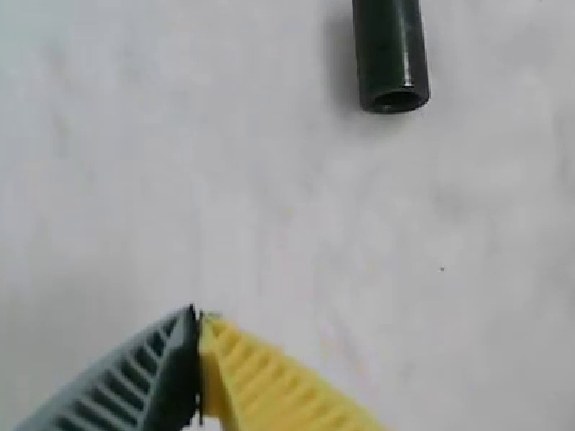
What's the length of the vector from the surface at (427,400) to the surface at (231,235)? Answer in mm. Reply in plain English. approx 61 millimetres
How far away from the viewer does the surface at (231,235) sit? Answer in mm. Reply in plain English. Roughly 166 millimetres from the viewpoint.
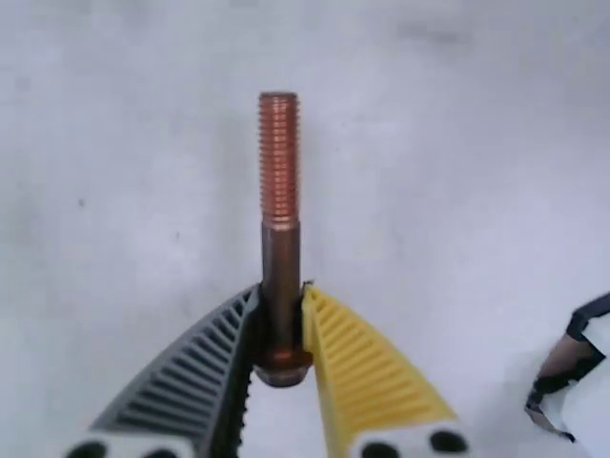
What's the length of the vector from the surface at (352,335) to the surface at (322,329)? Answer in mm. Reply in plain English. approx 8 millimetres
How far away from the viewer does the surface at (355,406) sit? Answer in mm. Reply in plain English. Roughly 90 millimetres from the viewpoint.
